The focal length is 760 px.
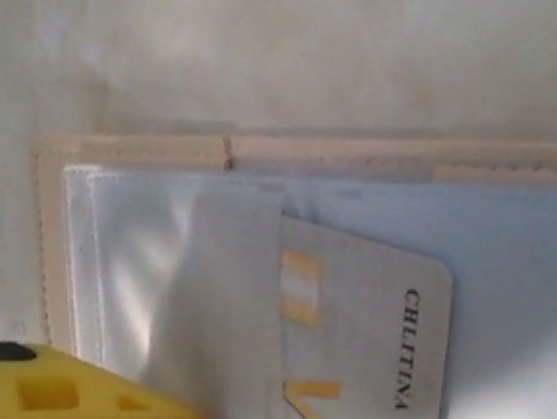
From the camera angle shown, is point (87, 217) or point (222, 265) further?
point (87, 217)

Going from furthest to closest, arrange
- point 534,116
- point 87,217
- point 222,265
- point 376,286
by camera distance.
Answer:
point 87,217 > point 222,265 > point 376,286 > point 534,116

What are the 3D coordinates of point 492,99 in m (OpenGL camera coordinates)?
(0.028, 0.014, -0.099)

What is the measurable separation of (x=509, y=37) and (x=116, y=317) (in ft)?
0.353

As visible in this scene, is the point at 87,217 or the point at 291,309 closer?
the point at 291,309

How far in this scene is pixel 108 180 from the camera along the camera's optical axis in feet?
0.543

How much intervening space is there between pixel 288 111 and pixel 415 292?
0.037 meters

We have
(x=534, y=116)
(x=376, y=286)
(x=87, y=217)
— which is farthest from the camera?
(x=87, y=217)

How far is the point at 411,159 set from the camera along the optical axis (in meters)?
0.109

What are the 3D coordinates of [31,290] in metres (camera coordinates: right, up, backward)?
(-0.062, -0.021, -0.196)

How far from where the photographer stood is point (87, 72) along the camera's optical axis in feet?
0.550

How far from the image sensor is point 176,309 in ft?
0.501

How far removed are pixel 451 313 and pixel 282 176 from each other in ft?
0.125

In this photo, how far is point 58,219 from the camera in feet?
0.600

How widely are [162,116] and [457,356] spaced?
76 mm

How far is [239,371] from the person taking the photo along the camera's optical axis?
0.458ft

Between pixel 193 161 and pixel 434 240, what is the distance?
0.180 ft

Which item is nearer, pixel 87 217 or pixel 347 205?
pixel 347 205

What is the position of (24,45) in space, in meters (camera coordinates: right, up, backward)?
(-0.061, 0.039, -0.187)

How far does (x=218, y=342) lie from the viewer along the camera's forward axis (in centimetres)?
14.4

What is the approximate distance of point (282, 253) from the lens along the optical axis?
12.9 cm

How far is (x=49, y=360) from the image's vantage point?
0.141 meters

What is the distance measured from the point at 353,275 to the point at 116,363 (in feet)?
0.245
